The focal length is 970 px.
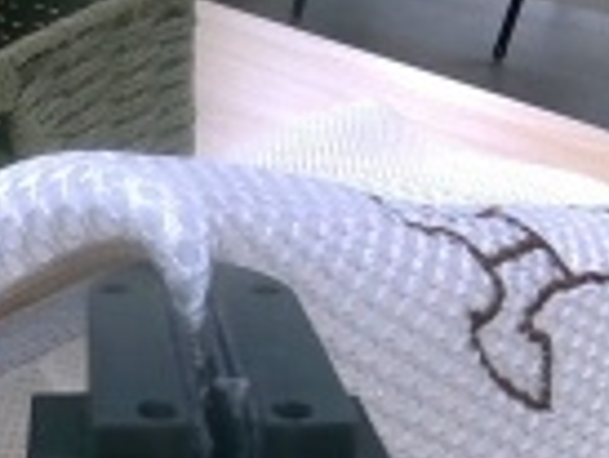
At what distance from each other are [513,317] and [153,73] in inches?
7.81

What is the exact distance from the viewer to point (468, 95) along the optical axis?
50.6 centimetres

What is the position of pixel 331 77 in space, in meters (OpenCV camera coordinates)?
(0.010, -0.077, 0.516)

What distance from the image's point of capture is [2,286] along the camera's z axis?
0.502ft

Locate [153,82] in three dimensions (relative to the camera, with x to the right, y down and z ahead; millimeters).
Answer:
(-55, -53, 350)

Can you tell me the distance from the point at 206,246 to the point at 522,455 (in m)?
0.076

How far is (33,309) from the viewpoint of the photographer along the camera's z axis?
0.152 meters

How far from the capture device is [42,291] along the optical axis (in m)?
0.152

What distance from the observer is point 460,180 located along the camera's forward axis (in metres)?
0.445

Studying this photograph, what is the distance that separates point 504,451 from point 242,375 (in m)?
0.108

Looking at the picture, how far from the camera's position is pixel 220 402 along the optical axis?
0.088 meters

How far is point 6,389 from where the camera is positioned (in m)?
0.154

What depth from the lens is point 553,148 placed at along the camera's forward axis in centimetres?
47.2

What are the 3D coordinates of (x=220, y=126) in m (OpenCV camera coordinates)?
(-0.043, -0.049, 0.477)

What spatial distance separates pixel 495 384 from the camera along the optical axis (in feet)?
0.600

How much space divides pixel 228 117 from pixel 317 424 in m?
0.411
